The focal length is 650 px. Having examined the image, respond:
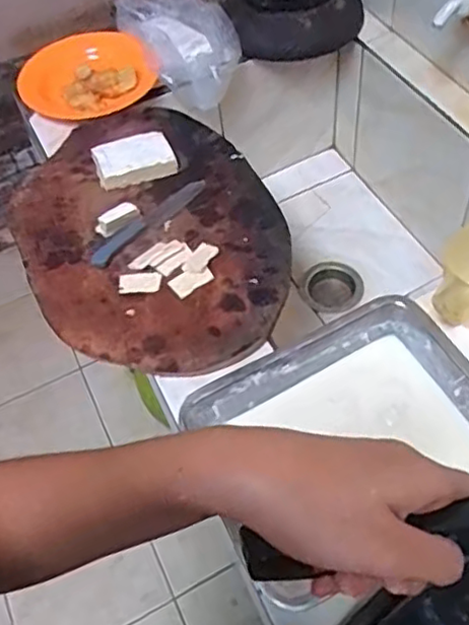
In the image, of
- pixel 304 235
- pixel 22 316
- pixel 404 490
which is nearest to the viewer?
pixel 404 490

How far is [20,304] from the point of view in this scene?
5.703 ft

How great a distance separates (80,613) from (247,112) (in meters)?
1.01

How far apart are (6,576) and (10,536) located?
4.6cm

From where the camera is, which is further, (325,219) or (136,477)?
(325,219)

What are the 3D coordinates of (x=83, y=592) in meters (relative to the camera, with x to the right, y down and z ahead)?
(-0.296, 0.549, 1.349)

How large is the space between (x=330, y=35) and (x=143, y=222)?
448 mm

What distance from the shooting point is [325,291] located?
111.2cm

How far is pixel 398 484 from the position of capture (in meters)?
0.27

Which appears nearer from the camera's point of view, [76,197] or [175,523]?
[175,523]

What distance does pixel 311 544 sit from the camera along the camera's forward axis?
255mm

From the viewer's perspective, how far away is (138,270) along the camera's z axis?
754 millimetres

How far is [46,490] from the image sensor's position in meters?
0.33

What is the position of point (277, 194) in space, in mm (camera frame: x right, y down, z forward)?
(87, -239, 1300)

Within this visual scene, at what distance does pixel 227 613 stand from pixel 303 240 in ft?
2.32

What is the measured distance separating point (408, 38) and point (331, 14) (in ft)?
0.45

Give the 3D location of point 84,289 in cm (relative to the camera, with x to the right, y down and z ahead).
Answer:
(-17.0, -2.7, 75.2)

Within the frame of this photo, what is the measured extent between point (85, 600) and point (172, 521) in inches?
46.13

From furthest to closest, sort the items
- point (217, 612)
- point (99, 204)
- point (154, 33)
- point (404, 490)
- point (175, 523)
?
point (217, 612) > point (154, 33) > point (99, 204) > point (175, 523) > point (404, 490)

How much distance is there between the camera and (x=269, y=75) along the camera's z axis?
3.472ft

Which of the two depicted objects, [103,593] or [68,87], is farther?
[103,593]

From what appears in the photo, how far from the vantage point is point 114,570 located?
135.4 centimetres

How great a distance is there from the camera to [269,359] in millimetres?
668
